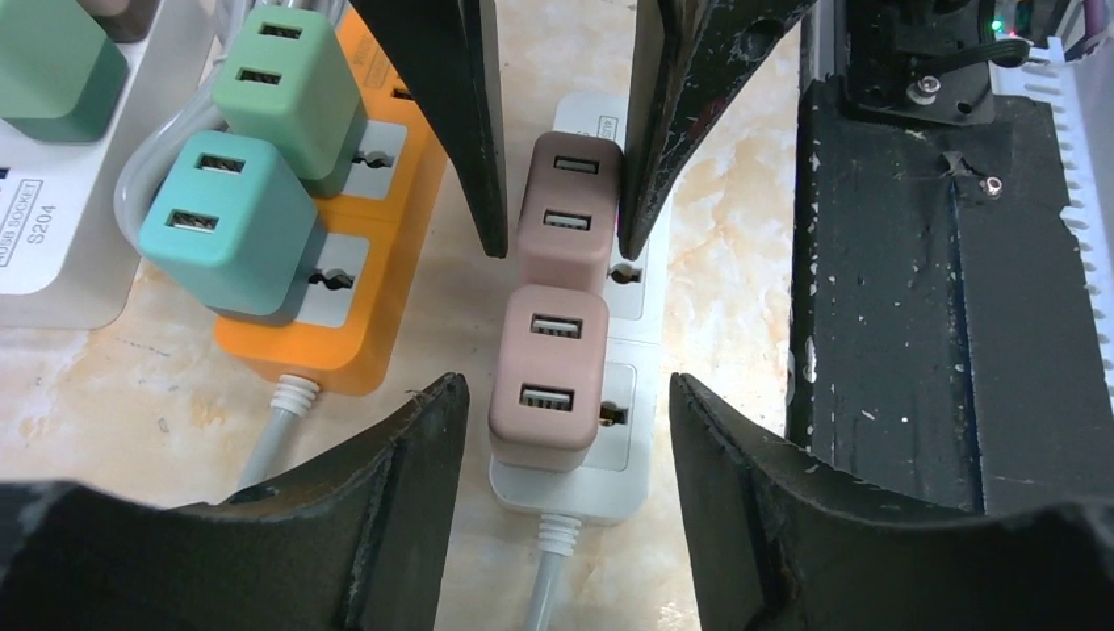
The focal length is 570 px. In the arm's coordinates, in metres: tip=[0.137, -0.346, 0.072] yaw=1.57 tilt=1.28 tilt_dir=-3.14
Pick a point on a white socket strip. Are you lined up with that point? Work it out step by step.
White socket strip: pixel (67, 255)
Going straight down, the gripper lands at: (566, 389)
Gap right in the image ~ -0.167 m
Gap up in the image ~ 0.050 m
Image right, in the arm's axes = (cos(yaw), sin(yaw)) = (cos(1.57), sin(1.57)) = (0.001, 1.000)
Image up, in the arm's axes = (-sin(yaw), cos(yaw)) = (-1.000, 0.001)
Move = gap right * image right + gap up * image up = -0.167 * (0.001, 1.000) + 0.050 * (-1.000, 0.001) = (-0.050, -0.167) m
Goal = tip + move = (0.137, -0.346) + (-0.050, -0.167) = (0.087, -0.513) m
Distance to move = sqrt((-0.050)**2 + (-0.167)**2) = 0.174 m
Lined up (within 0.02 m)? 0.174 >= 0.02, so no
